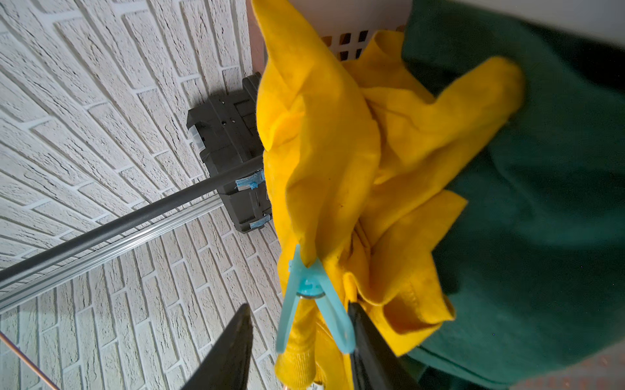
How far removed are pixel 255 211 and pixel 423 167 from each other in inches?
23.90

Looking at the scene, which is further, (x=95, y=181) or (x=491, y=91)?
(x=95, y=181)

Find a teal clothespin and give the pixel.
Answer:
(310, 282)

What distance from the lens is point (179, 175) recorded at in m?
0.70

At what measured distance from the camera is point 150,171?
24.65 inches

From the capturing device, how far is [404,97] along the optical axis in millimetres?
84

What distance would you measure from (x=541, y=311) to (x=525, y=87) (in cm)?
7.5

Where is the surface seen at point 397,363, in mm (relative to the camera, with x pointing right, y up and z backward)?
(29, -49, -67)

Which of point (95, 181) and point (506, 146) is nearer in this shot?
point (506, 146)

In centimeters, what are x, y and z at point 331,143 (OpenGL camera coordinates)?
(1.2, 1.8, -8.8)

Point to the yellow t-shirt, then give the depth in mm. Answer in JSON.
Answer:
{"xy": [324, 151], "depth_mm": 88}

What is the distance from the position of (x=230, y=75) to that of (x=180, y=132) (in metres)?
0.20

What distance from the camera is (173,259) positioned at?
0.78 m

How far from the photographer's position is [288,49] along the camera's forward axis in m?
0.09

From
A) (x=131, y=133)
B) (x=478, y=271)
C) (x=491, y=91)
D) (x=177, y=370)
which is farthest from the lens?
(x=177, y=370)

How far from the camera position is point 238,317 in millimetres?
76

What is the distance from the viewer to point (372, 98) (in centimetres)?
9.3

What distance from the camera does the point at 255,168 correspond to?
40.4 cm

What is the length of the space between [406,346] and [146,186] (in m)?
0.77

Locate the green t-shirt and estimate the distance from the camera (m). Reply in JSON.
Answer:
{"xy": [541, 203], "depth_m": 0.080}
